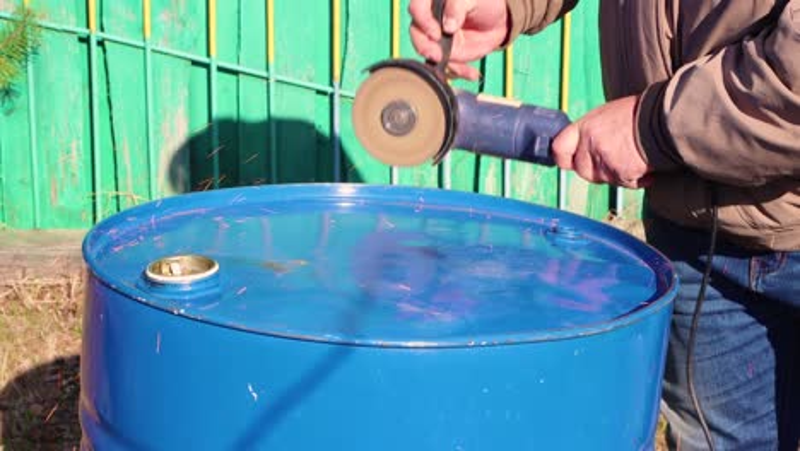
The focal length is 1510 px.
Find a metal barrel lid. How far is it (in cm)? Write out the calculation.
Location: (382, 267)
Edges: (84, 246), (674, 282)
Span in pixels = sqrt((674 - 84)^2 + (282 - 246)^2) = 591 px
True span: about 58.7 cm
Distance from the camera = focal length * true span / span in pixels = 1510 * 58.7 / 591 = 150.0 cm
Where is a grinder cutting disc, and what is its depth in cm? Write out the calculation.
Location: (404, 113)
Edges: (383, 64), (423, 161)
Span in pixels = sqrt((423 - 383)^2 + (161 - 64)^2) = 105 px
True span: about 11.2 cm
Distance from the camera = focal length * true span / span in pixels = 1510 * 11.2 / 105 = 161.1 cm
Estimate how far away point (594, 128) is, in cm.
151.9
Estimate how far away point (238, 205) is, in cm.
169.7
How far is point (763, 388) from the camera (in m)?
1.698
